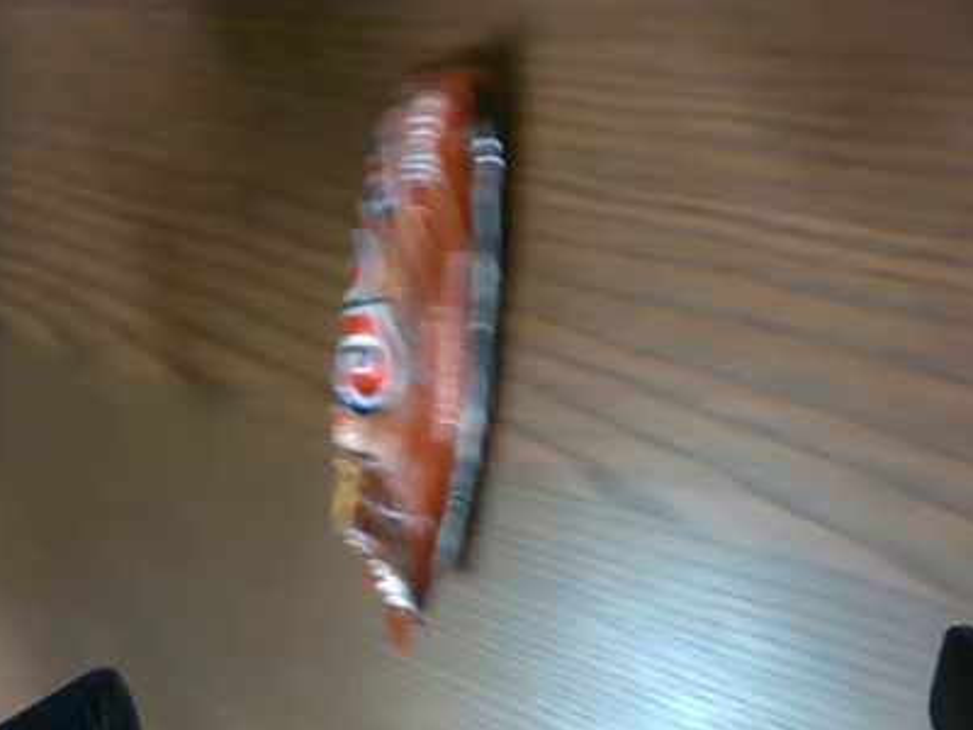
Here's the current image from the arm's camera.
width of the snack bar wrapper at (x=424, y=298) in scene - 1.9 inches.
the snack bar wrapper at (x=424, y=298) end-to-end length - 6.8 inches.
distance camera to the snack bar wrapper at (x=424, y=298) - 9.2 inches.
